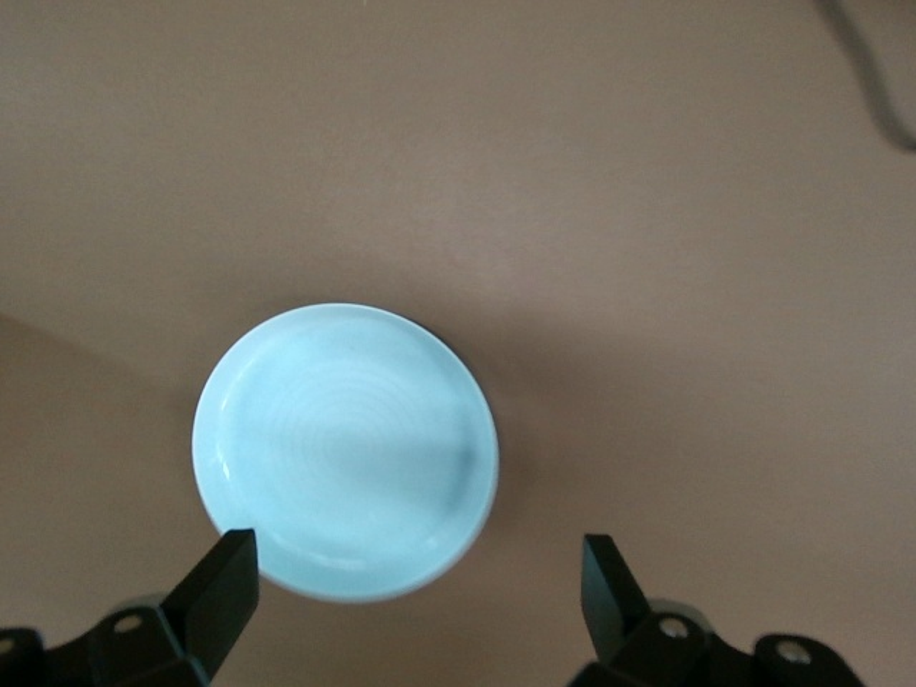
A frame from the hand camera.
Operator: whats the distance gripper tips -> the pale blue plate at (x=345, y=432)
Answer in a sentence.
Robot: It's 18.9 cm.
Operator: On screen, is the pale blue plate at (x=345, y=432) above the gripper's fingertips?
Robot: Yes.
